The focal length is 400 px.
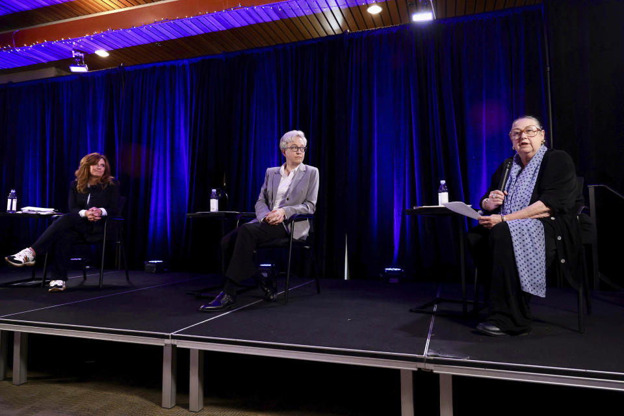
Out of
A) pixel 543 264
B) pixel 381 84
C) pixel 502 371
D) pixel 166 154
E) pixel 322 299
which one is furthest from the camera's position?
pixel 166 154

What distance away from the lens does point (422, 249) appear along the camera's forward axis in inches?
155

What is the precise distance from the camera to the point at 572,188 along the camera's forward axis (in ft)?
6.34

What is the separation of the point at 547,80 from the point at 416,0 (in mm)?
1448

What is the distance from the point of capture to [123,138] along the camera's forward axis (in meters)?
5.25

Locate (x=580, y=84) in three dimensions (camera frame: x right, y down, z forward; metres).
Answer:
(2.36, -1.09, 3.53)

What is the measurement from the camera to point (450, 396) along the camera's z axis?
1.41m

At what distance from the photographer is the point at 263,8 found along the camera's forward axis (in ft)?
13.1

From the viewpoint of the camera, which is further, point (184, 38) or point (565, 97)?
point (184, 38)

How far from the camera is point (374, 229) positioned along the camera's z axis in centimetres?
414

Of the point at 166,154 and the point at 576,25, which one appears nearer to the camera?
the point at 576,25

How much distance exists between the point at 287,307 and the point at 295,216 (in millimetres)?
549

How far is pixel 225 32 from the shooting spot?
4742mm

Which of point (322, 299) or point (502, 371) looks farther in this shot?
point (322, 299)

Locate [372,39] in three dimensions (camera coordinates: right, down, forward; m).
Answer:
(0.65, -1.79, 4.30)

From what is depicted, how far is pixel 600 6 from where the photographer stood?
3578mm

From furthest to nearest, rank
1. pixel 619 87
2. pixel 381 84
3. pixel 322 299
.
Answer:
pixel 381 84 → pixel 619 87 → pixel 322 299

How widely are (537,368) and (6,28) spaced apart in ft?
21.5

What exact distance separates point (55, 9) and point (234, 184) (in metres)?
2.87

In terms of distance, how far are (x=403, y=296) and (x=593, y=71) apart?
2680mm

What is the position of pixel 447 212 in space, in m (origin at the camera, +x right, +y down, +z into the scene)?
(0.71, 0.02, 2.12)

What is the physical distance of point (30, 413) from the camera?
163 centimetres

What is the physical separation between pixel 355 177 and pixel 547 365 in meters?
3.03
